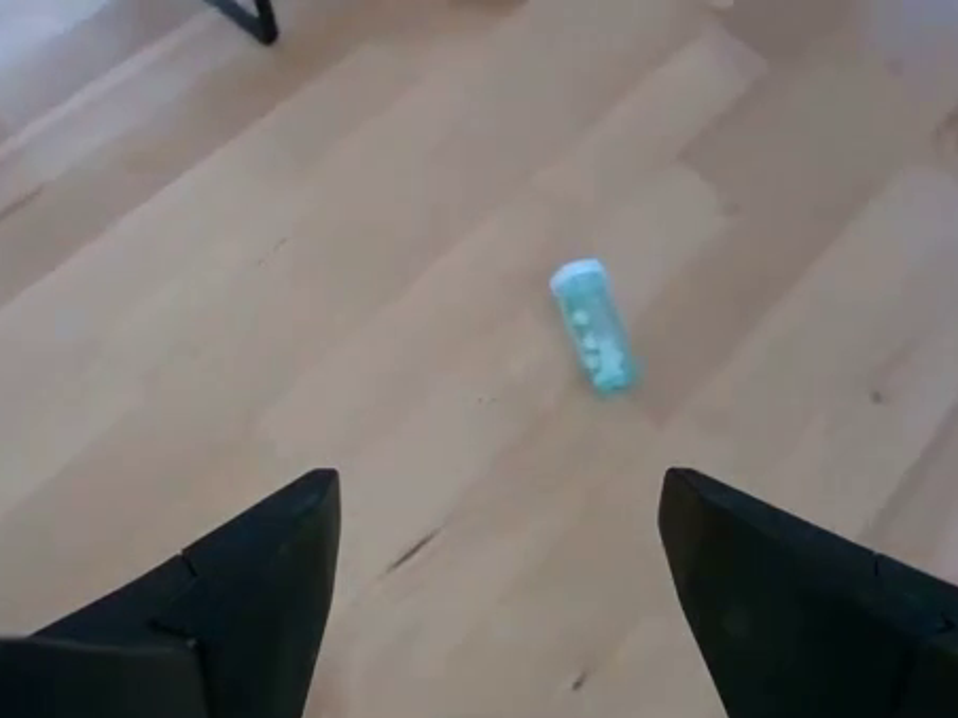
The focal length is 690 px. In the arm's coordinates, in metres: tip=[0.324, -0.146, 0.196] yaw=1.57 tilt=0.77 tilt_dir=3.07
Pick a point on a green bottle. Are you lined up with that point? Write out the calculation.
Green bottle: pixel (592, 327)
Spot straight below the gripper: (429, 622)
Offset right in the picture ≈ 0.081 m
Offset up in the picture ≈ 0.138 m
Picture right, in the arm's axes = (cos(yaw), sin(yaw)) = (cos(1.57), sin(1.57)) = (0.001, 1.000)
Picture up, in the arm's axes = (-sin(yaw), cos(yaw)) = (-1.000, 0.001)
Move = offset right · picture right + offset up · picture up = 0.081 · (0.001, 1.000) + 0.138 · (-1.000, 0.001) = (-0.138, 0.081) m
New position = tip + move = (0.324, -0.146) + (-0.138, 0.081) = (0.186, -0.065) m
Distance to move = √((-0.138)² + 0.081²) = 0.160 m
Lined up (within 0.02 m)? 0.160 ≥ 0.02, so no
